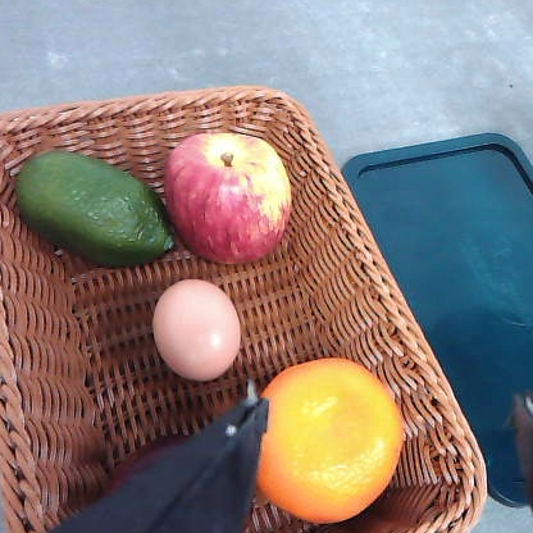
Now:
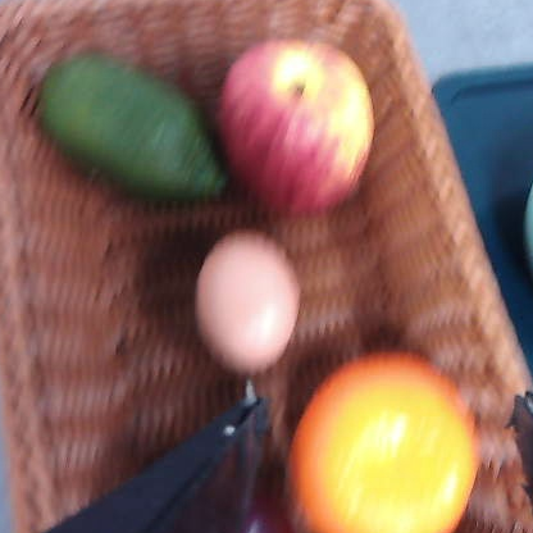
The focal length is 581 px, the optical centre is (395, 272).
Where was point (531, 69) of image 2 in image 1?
[420, 149]
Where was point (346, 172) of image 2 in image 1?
[272, 225]
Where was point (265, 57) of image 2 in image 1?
[198, 142]
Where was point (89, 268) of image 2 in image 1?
[56, 324]
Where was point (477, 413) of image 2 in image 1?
[402, 398]
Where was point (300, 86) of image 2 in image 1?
[227, 161]
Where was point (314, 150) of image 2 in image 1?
[243, 208]
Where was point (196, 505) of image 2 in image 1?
on the gripper
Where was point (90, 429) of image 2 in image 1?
[65, 446]
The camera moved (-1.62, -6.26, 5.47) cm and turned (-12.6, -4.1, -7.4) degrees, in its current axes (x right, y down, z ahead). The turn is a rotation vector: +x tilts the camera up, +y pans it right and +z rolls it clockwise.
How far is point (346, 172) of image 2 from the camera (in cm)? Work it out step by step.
Match in image 1: (272, 225)
Lens distortion: small
Without the rotation = (272, 225) rotated by (12.6, 4.1, 7.4) degrees = (326, 80)
Disparity in y = 80 - 172 = -92 px
Pixels from centre = 80 - 272 = -192 px
Depth = (focal length × move down - pixels from centre × move ahead) / disparity = (581 × (-6.26) - (-192) × 5.47) / (-92) = (-3637.06 - (-1050.24)) / (-92) = -2586.82 / (-92) = 28.1 cm
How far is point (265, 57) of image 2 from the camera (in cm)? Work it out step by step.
Match in image 1: (198, 142)
Lens distortion: small
Without the rotation = (198, 142) rotated by (12.6, 4.1, 7.4) degrees = (257, -21)
Disparity in y = -21 - 57 = -78 px
Pixels from centre = -21 - 272 = -293 px
Depth = (focal length × move down - pixels from centre × move ahead) / disparity = (581 × (-6.26) - (-293) × 5.47) / (-78) = (-3637.06 - (-1602.71)) / (-78) = -2034.35 / (-78) = 26.1 cm
